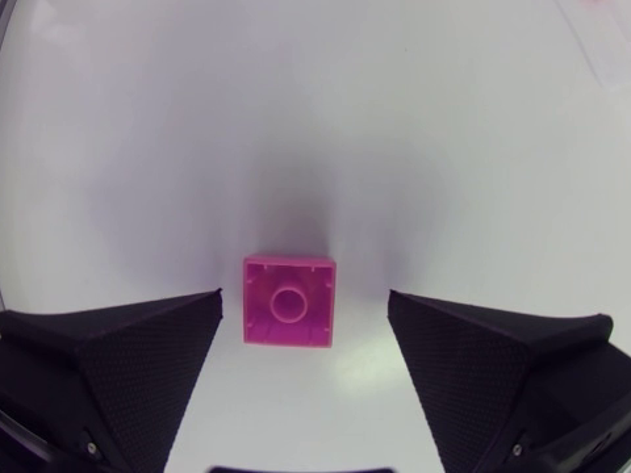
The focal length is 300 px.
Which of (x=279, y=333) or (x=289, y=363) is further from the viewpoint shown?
(x=289, y=363)

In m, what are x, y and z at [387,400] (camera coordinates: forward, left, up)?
(0.129, -0.035, -0.081)

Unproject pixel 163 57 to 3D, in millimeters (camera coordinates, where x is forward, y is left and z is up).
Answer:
(118, 77, 90)

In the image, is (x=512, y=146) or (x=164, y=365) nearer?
(x=164, y=365)

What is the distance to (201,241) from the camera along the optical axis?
0.12 meters

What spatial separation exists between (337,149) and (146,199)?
0.09 metres

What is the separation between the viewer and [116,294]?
12.4cm

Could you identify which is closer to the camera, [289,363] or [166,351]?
[166,351]

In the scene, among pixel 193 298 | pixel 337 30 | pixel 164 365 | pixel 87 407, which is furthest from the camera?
pixel 337 30

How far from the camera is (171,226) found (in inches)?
4.84

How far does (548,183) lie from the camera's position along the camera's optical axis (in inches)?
4.87

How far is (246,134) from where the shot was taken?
4.76 inches

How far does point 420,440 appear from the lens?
0.431 feet

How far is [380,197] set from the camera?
12.3cm

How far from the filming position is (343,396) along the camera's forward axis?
129mm

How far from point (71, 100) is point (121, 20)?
0.06 metres

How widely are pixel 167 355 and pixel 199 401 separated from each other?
3.23 inches

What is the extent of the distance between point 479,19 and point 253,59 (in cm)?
13.1

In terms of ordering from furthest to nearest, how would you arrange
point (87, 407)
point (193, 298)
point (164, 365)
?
point (193, 298)
point (164, 365)
point (87, 407)

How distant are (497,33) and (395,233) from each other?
0.443 ft

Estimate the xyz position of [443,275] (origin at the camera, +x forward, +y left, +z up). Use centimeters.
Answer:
(12.6, -5.8, -1.8)

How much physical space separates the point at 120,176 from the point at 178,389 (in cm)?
10.3

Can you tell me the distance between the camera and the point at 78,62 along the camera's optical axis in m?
0.12
